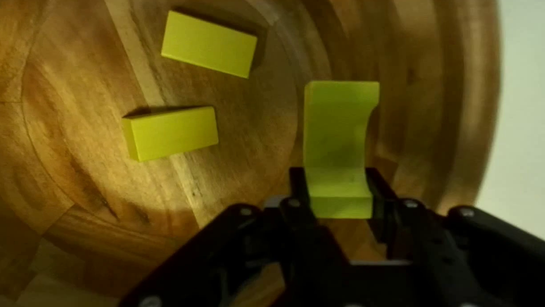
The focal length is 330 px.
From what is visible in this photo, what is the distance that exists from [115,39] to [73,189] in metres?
0.107

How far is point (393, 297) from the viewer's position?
0.084 meters

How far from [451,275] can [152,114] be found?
0.668 feet

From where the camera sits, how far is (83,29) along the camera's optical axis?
210 mm

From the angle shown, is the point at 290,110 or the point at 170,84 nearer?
the point at 170,84

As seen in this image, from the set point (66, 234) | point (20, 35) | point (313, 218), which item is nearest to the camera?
point (313, 218)

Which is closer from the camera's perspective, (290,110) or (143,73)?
(143,73)

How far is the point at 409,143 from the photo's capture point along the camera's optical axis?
0.617ft

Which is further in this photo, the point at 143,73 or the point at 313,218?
the point at 143,73

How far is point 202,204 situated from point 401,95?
164mm

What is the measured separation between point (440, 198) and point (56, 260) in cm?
22.9

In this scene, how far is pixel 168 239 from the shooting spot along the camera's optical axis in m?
0.252

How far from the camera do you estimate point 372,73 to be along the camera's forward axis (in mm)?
203

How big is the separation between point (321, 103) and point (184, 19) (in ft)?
0.365

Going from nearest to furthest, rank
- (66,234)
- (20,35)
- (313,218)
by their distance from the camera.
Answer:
(313,218) → (20,35) → (66,234)

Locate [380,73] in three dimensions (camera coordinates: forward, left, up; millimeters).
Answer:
(198, -65, 48)

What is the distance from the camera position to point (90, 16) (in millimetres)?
210

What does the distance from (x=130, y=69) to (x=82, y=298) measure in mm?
150

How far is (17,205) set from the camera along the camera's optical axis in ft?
0.668

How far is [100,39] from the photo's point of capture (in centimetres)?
21.5

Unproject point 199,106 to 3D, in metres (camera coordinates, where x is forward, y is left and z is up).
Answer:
(0.242, 0.054, 0.035)

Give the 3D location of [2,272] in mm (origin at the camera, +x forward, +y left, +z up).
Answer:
(179, 148, -65)

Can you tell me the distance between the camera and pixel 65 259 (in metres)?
0.210
